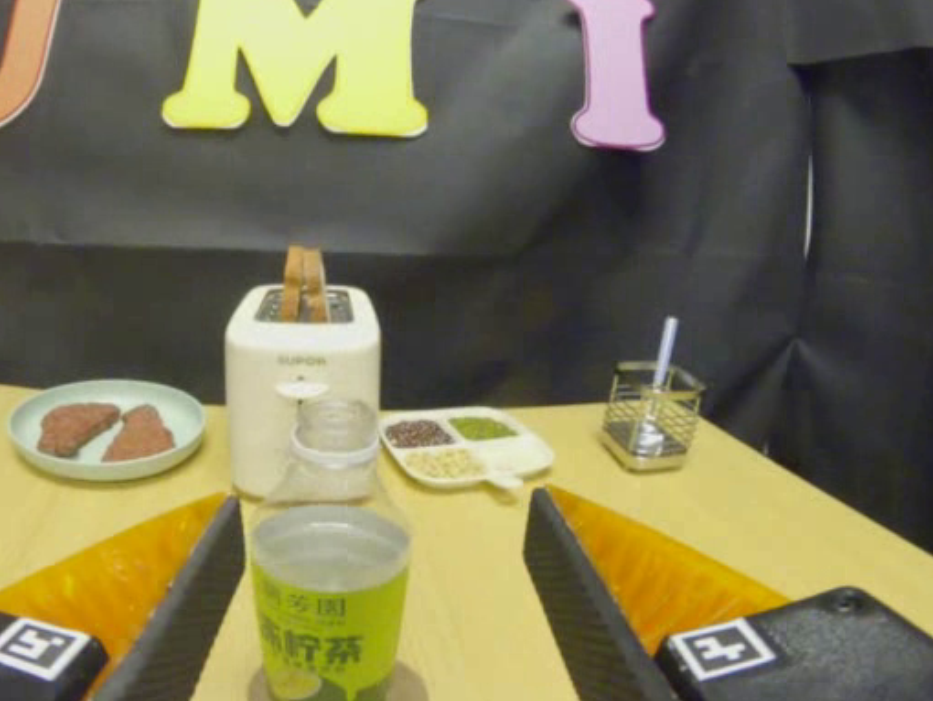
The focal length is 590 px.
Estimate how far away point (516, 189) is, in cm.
77.9
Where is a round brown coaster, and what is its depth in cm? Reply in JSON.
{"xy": [405, 700], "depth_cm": 23.4}
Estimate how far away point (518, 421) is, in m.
0.672
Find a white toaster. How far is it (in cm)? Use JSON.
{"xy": [291, 361], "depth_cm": 43.1}
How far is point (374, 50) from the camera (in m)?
0.739
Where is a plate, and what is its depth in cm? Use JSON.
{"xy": [121, 392], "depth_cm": 60.2}
